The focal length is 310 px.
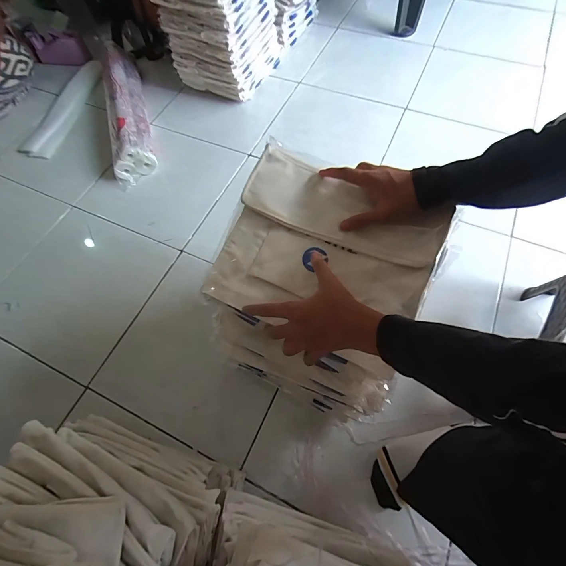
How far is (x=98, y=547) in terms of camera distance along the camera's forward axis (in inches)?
13.95

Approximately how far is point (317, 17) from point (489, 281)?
1.255m

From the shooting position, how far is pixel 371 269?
43.0 cm

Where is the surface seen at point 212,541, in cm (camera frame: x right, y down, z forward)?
(-11.0, 39.9, 48.3)

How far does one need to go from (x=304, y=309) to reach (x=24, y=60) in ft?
4.757

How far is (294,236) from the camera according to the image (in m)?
0.451

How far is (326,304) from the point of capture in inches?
14.18

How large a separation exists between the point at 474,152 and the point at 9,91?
1.682 m

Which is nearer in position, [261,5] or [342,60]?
[261,5]

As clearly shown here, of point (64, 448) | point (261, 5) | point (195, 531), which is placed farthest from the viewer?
point (261, 5)

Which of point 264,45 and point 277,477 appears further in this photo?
point 264,45

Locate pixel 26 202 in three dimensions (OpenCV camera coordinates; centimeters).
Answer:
(-82.5, -25.7, 100.5)

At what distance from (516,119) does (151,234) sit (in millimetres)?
1299

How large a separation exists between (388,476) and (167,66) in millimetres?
1559

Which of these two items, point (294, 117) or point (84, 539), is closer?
point (84, 539)

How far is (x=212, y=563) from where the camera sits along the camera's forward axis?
47.4cm

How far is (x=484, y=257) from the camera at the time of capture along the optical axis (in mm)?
801

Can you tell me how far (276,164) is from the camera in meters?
0.461

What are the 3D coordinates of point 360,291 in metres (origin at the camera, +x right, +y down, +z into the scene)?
(0.105, 0.011, 0.426)

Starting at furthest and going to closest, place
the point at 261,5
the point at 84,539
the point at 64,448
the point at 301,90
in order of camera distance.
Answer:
the point at 301,90 → the point at 261,5 → the point at 64,448 → the point at 84,539

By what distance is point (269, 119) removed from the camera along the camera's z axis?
1.081 m

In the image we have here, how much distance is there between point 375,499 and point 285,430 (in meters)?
0.212

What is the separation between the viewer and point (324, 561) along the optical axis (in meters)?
0.387
